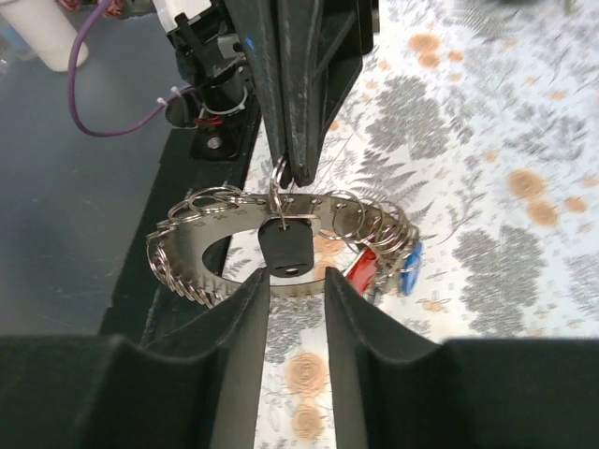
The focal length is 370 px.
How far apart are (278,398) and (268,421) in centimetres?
2.2

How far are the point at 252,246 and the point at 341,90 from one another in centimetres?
28.8

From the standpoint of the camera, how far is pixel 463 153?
0.45 metres

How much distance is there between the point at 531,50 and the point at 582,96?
0.10 metres

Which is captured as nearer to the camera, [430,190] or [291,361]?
[291,361]

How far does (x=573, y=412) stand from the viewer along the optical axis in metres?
0.03

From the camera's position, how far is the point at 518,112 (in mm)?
474

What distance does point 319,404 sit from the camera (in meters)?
0.34

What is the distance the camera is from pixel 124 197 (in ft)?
1.61

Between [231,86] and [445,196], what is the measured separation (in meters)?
0.31

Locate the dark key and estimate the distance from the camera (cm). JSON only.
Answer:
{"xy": [285, 247], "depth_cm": 15.5}

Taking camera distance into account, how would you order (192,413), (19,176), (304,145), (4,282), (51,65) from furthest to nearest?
(51,65)
(19,176)
(4,282)
(304,145)
(192,413)

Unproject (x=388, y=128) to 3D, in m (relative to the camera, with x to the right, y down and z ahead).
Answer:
(0.118, -0.133, 0.488)

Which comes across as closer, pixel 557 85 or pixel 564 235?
pixel 564 235

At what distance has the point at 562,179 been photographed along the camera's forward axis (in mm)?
421

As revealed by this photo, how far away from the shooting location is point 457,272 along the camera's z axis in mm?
384

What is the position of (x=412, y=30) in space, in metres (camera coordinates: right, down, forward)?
(0.178, -0.314, 0.578)

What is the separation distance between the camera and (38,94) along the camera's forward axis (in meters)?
0.62
